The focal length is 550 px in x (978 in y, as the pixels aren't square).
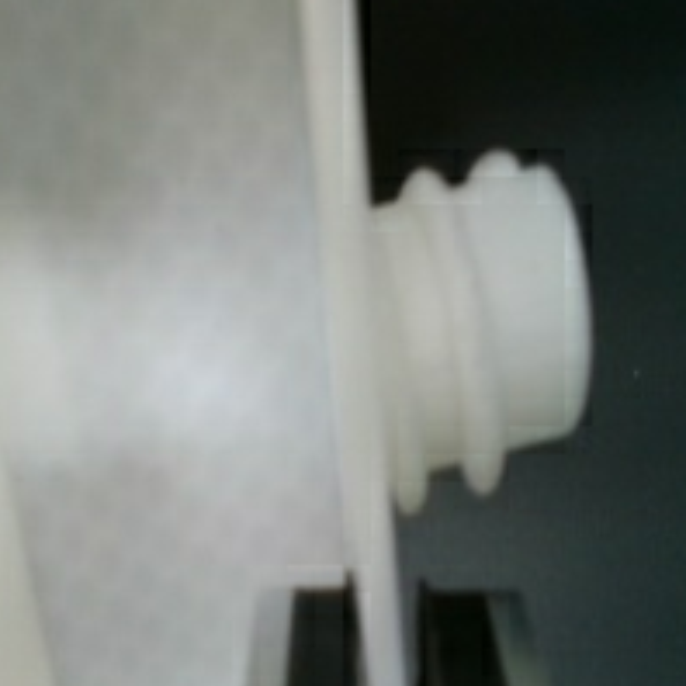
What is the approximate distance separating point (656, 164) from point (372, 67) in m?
0.06

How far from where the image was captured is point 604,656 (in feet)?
0.41

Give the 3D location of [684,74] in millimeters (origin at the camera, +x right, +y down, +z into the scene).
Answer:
(63, -28, 101)

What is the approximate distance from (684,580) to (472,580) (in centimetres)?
5.0

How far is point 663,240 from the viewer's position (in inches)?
4.22

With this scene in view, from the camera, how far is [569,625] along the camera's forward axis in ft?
0.40

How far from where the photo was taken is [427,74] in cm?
9.6

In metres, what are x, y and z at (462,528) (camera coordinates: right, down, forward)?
(0.025, 0.022, 0.115)

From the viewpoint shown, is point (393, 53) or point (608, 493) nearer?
point (393, 53)

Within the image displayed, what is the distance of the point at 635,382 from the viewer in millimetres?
113

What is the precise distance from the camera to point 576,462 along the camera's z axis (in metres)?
0.12

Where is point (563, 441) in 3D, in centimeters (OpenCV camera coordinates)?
(4.6, 1.2, 11.4)

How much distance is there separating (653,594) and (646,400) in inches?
1.11

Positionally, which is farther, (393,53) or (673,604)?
(673,604)

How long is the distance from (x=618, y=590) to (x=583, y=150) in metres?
0.06

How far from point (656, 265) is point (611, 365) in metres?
0.01

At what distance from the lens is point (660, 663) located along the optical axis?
0.13 metres

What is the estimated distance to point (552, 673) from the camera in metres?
0.12

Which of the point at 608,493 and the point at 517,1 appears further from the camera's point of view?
the point at 608,493

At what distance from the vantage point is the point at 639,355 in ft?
0.37
